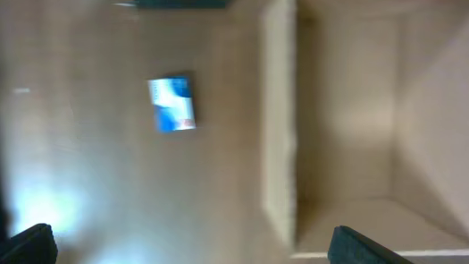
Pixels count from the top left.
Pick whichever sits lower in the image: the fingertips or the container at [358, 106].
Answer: the fingertips
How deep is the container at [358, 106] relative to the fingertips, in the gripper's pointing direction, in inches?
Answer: 8.1
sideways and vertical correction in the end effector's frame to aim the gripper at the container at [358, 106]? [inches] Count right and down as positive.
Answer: [+6.5, +1.1]
